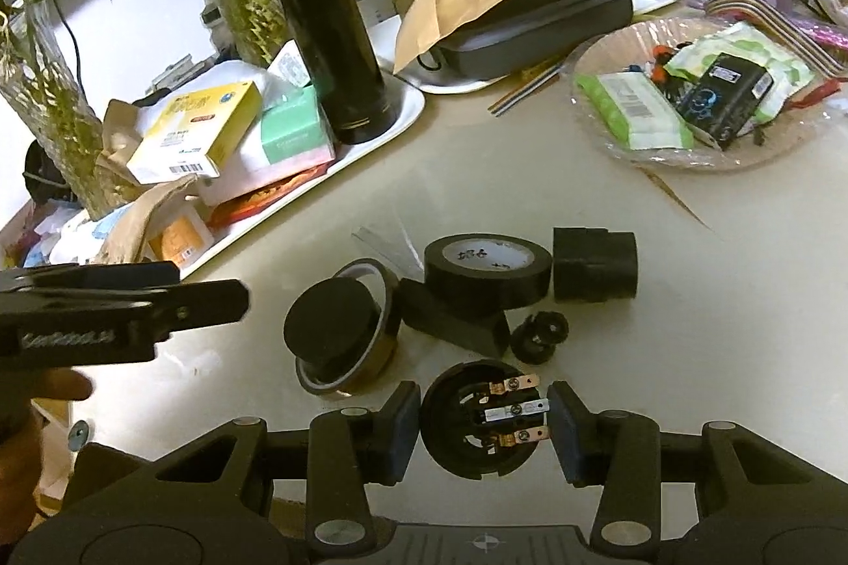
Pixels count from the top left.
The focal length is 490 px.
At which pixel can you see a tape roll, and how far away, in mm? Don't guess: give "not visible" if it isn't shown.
[488, 270], 258 millimetres
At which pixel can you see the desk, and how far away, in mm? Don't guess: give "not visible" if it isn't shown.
[783, 346], 236 millimetres
